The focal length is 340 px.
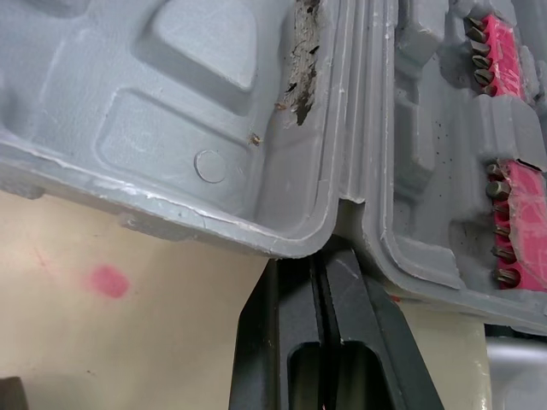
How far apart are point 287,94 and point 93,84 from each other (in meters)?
0.05

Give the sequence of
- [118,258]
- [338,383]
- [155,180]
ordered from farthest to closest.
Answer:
1. [118,258]
2. [155,180]
3. [338,383]

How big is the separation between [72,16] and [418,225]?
0.383 feet

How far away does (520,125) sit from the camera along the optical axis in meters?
0.13

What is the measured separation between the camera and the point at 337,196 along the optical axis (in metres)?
0.07

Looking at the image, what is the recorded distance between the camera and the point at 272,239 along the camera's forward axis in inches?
2.61

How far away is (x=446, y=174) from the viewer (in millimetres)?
128

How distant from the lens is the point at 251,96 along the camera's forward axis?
0.328 ft

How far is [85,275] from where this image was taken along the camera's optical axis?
101mm

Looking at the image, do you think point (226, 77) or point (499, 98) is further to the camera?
point (499, 98)

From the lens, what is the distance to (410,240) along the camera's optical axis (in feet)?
0.28

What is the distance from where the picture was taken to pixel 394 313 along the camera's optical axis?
0.07 m

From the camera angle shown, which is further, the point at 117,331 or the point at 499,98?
the point at 499,98

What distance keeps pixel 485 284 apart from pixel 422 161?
0.05 meters

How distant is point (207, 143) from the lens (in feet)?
0.30

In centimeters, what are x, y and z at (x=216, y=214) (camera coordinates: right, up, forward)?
(-1.0, -0.2, 6.2)

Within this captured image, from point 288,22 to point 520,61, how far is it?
0.12 meters

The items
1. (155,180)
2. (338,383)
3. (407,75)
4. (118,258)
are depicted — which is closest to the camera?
(338,383)

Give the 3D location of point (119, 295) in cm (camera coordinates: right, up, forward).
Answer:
(-4.7, -2.8, 10.3)

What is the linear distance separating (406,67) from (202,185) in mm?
101

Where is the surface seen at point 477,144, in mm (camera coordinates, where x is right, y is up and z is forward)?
(80, 23, 131)

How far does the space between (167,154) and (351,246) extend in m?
0.05
